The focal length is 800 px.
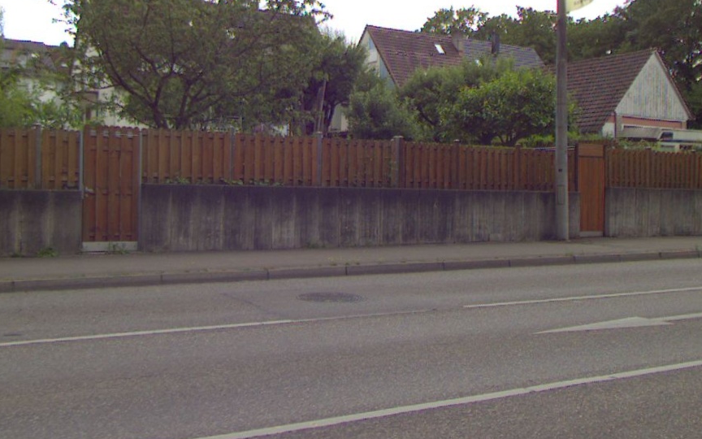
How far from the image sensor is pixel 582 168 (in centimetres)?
1977

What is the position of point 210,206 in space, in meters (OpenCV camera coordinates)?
(-2.53, -0.23, 14.11)

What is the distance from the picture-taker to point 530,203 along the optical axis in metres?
18.6

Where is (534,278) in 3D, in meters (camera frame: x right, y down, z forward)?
(2.67, 0.82, 11.93)

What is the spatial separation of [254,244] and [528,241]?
5776 mm

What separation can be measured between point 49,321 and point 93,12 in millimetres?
10590

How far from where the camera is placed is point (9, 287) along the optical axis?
31.2 ft

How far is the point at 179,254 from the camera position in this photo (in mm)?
12650

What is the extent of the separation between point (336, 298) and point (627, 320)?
3157 mm

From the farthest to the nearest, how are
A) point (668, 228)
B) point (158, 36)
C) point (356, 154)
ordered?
point (668, 228) > point (158, 36) > point (356, 154)

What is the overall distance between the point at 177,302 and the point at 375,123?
42.3ft

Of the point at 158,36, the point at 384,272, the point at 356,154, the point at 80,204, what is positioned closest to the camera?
the point at 384,272

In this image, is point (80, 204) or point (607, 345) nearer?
point (607, 345)

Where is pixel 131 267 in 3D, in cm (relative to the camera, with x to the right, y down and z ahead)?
(-301, 62, 1081)

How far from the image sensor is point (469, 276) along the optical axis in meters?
11.9

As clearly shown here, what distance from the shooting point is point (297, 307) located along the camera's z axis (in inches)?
345

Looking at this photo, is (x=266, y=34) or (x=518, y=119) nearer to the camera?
(x=266, y=34)

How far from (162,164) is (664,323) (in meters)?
8.63

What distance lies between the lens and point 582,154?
1977cm

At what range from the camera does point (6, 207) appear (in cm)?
1216

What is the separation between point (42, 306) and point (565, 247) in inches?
395

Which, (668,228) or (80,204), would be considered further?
(668,228)

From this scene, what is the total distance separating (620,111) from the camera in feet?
149
